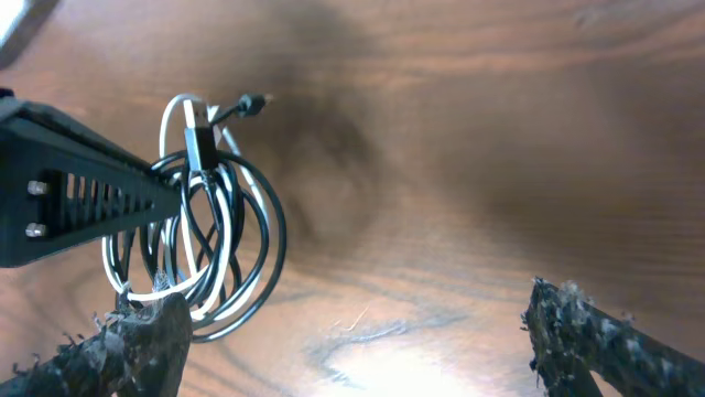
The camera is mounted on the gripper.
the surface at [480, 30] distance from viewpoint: 29.0 cm
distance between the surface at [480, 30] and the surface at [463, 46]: 1.9 cm
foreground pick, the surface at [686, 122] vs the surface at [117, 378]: the surface at [117, 378]
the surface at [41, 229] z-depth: 15.7 cm
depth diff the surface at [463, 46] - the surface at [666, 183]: 7.7 cm
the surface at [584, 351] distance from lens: 7.7 cm
